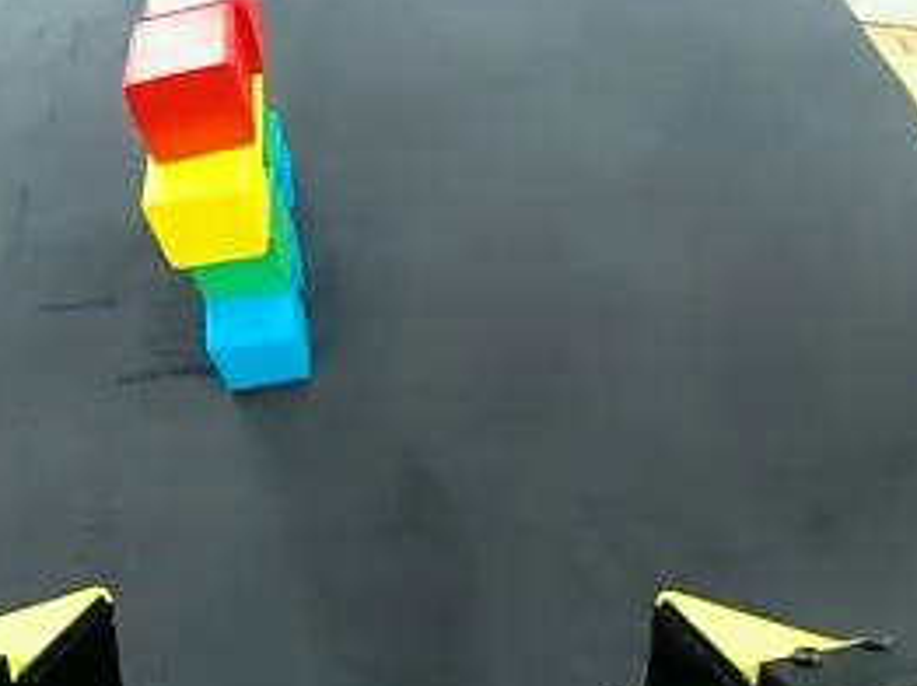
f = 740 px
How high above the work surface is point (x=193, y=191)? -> It's 0.088 m up.
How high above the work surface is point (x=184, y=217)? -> It's 0.082 m up.
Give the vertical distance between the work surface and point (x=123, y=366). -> Its height is 0.000 m.
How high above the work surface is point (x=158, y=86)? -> It's 0.115 m up.
